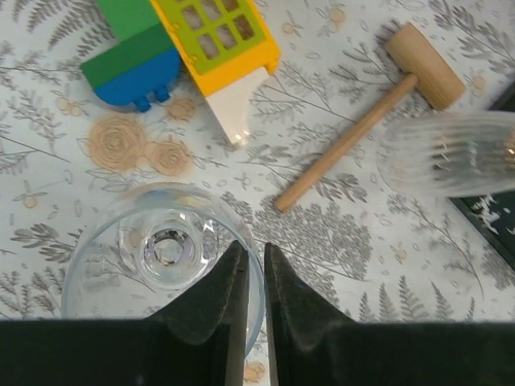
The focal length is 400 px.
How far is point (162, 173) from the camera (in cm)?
31.2
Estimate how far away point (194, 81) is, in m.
0.286
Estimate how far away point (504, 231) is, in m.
0.339
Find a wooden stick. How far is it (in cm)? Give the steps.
Position in the image: (406, 85)
Edges: (277, 208), (416, 75)
Size in pixels = √((416 - 277)² + (208 - 75)²) = 192 px
Real size ≈ 15.4 cm
Distance = focal length · real size / size in pixels = 400 · 15.4 / 192 = 32.1 cm
